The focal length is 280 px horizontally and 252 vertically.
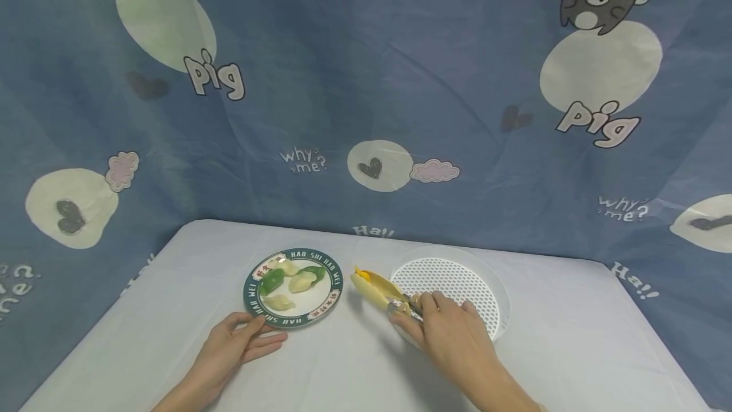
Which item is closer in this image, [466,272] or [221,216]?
[466,272]

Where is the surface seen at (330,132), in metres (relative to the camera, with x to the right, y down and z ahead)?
(-0.079, -0.142, 0.483)

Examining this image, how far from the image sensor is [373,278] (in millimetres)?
494

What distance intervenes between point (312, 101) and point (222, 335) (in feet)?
1.37

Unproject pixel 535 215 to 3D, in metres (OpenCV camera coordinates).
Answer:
(0.340, 0.022, 0.588)

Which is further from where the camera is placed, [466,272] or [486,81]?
[466,272]

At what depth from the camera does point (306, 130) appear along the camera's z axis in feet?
1.60

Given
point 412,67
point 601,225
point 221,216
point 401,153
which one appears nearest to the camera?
point 412,67

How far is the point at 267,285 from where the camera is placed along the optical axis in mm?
508

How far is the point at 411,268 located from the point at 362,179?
23.2 centimetres

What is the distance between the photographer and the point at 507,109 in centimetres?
45.6

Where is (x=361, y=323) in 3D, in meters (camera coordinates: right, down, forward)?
(-0.024, 0.233, 0.491)

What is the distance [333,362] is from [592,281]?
22.09 inches

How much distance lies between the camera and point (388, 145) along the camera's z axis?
1.604ft

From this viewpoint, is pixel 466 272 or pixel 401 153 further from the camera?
pixel 466 272

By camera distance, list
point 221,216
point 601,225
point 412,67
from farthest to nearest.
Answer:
point 221,216
point 601,225
point 412,67

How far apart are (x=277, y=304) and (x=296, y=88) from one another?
39.8 centimetres

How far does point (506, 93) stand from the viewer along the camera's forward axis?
43.7cm

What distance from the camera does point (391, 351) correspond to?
0.46 meters

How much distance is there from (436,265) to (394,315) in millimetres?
225

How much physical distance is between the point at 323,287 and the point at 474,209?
35.3 centimetres

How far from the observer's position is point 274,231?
0.65 m

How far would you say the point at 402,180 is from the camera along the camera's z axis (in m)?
0.54
